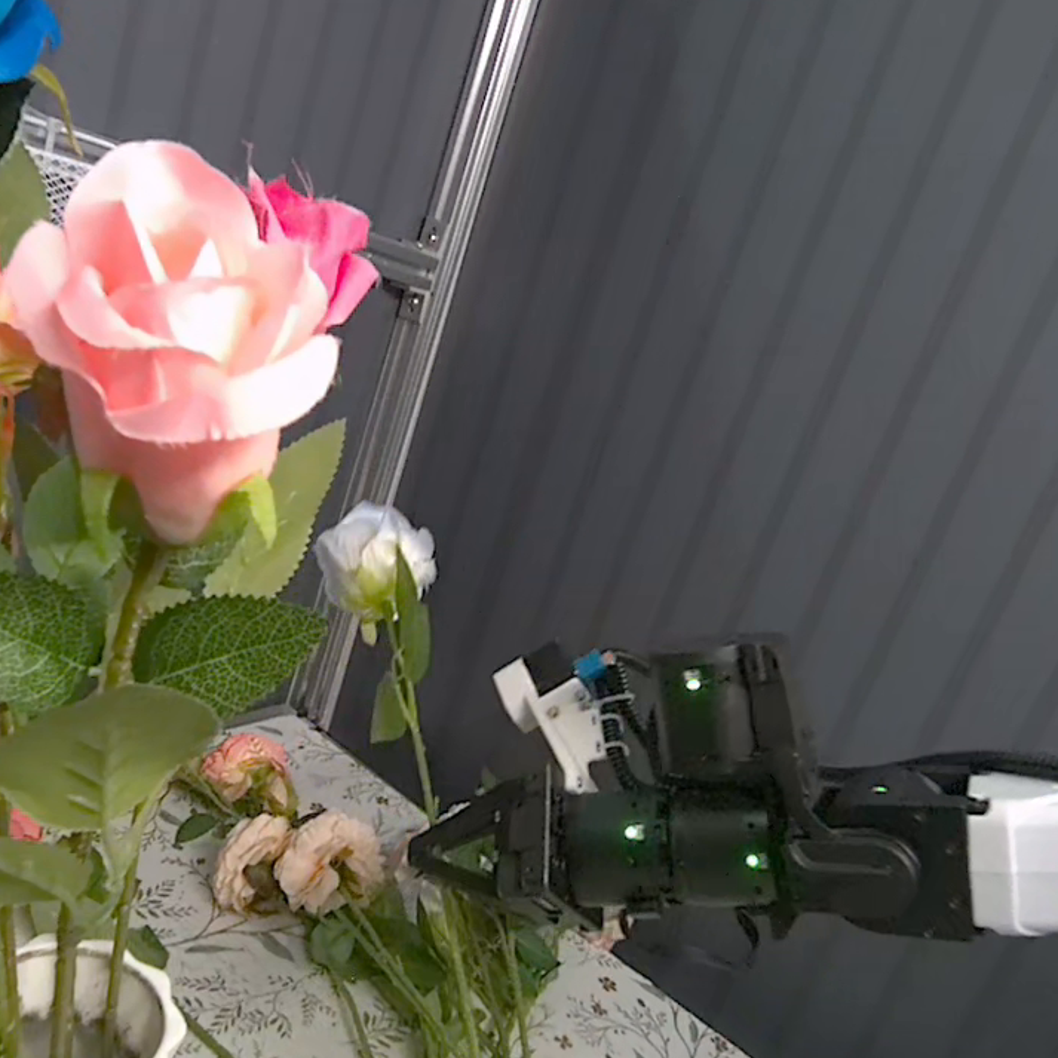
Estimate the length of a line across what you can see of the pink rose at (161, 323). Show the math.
Real size ≈ 5.0 cm
Endpoints: (57, 224), (278, 433)
Size in the image = √((278 − 57)² + (433 − 224)²) = 304 px
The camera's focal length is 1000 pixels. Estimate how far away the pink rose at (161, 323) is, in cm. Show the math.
Distance from the camera = focal length × real size ÷ size in the image = 1000 × 5.0 ÷ 304 = 16.4 cm
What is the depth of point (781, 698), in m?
0.471
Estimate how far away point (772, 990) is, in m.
0.856
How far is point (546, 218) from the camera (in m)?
0.915
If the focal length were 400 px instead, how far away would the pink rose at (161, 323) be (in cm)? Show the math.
Distance from the camera = focal length × real size ÷ size in the image = 400 × 5.0 ÷ 304 = 6.6 cm
